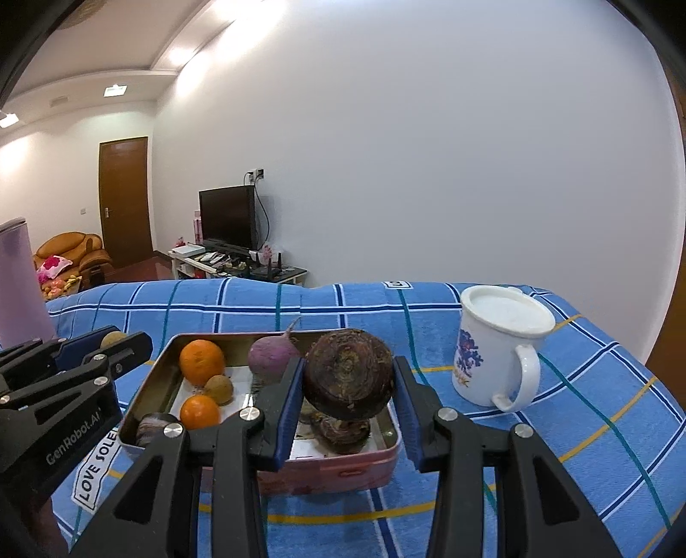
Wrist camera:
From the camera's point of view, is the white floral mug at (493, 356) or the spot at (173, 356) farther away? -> My answer is the spot at (173, 356).
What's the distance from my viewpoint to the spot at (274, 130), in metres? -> It's 1.454 metres away.
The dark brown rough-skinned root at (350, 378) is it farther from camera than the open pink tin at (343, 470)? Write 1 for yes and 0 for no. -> 0
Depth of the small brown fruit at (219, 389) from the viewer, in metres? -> 0.207 metres from the camera.
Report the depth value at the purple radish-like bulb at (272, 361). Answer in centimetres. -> Its depth is about 21.9 centimetres.
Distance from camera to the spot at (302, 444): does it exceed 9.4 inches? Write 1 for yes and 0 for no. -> 0
